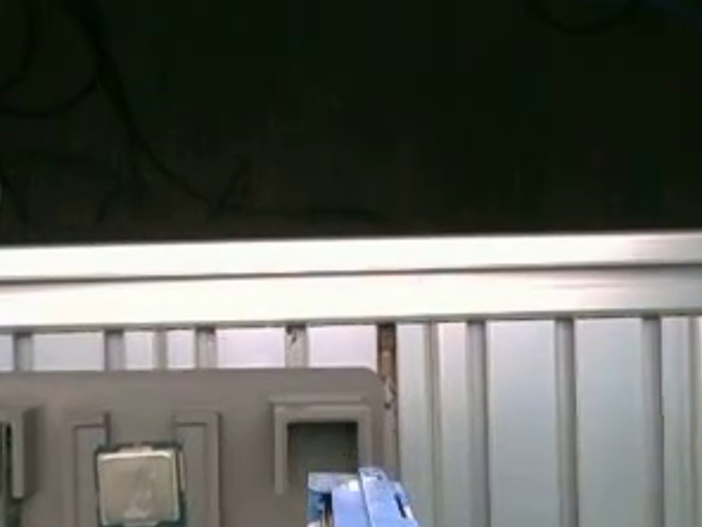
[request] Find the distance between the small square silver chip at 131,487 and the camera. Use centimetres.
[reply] 38 centimetres.
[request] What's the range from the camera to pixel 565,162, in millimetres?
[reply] 1277 millimetres.
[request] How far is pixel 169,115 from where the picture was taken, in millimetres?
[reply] 1243 millimetres.
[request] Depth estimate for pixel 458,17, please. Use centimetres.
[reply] 127 centimetres.
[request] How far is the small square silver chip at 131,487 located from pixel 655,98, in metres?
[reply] 1.08 metres.
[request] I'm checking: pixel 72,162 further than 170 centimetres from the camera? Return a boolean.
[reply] False
